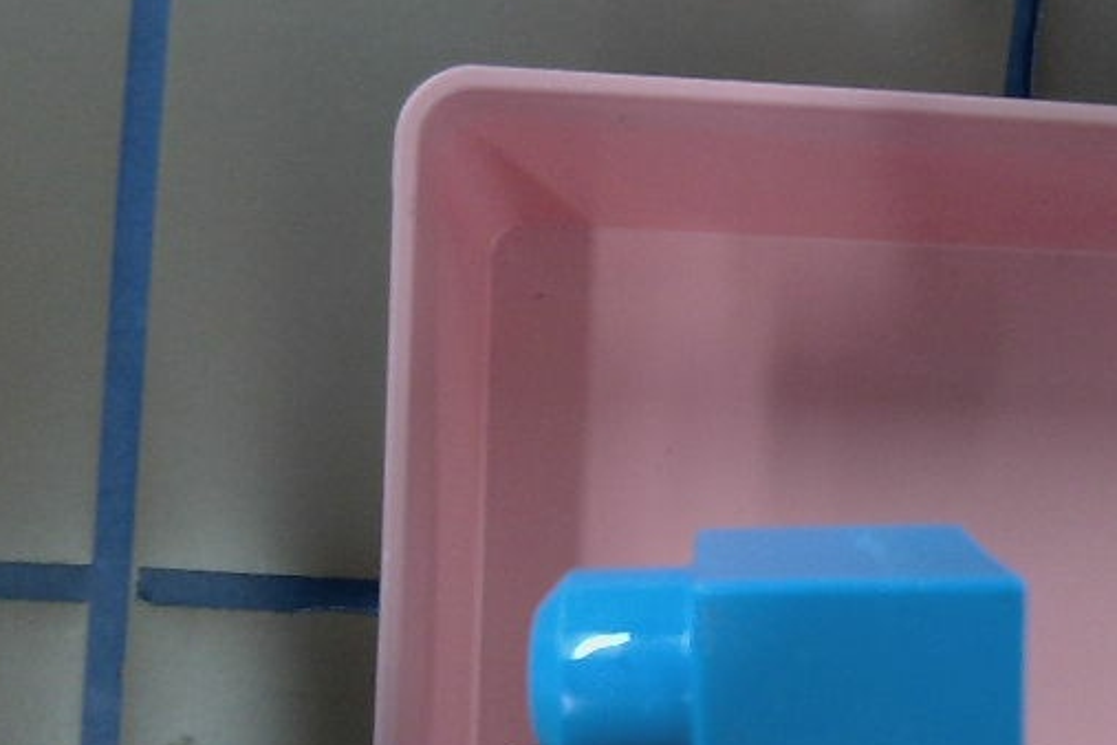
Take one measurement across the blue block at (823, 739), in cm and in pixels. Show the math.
True span ≈ 5.7 cm
Edge pixels: (543, 739), (1021, 739)
Span in the image = 1021 - 543 = 478 px
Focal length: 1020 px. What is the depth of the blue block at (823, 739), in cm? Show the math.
Depth = focal length × true span / span in the image = 1020 × 5.7 / 478 = 12.2 cm
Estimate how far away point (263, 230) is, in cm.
26.5
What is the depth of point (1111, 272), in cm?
28.9
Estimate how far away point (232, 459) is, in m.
0.264
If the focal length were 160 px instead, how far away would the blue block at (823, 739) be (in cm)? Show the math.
Depth = focal length × true span / span in the image = 160 × 5.7 / 478 = 1.9 cm
